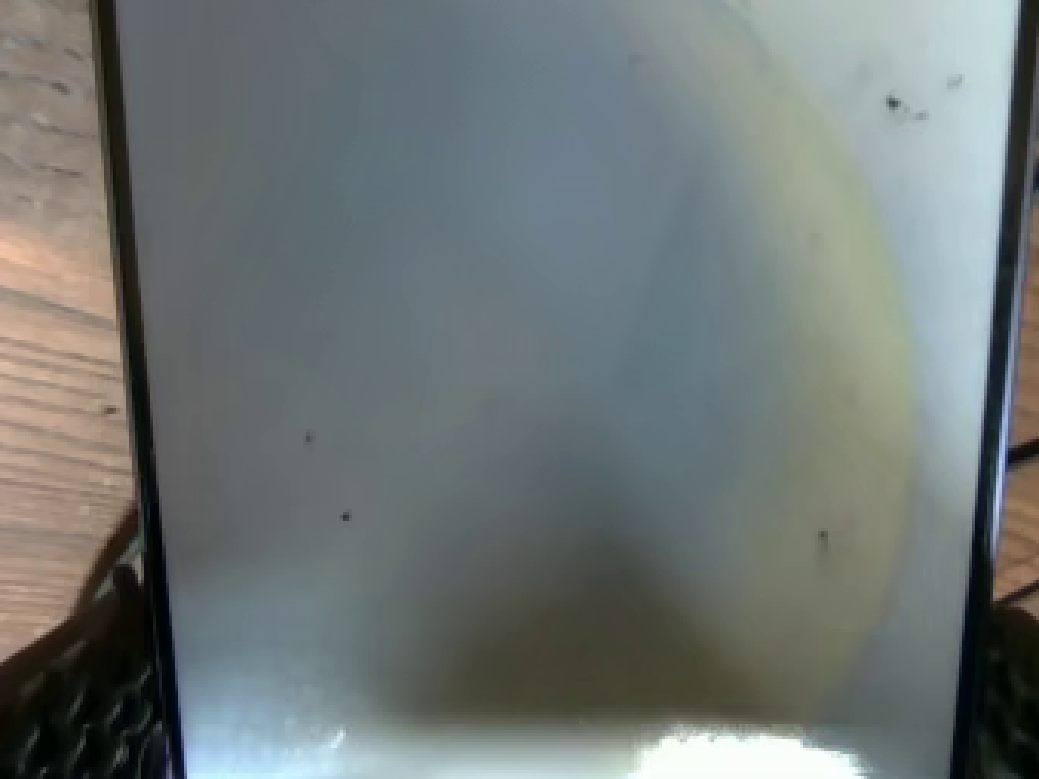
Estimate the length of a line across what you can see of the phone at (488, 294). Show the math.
Actual size ≈ 7.3 cm
Edges: (121, 294), (1016, 294)
Size in pixels = 1016 − 121 = 895 px
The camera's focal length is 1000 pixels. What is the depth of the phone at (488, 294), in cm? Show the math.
Depth = focal length × actual size / size in pixels = 1000 × 7.3 / 895 = 8.2 cm
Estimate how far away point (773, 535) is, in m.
0.085
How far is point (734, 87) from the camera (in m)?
0.077
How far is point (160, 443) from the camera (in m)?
0.084
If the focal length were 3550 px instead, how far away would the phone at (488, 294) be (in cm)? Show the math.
Depth = focal length × actual size / size in pixels = 3550 × 7.3 / 895 = 29.0 cm
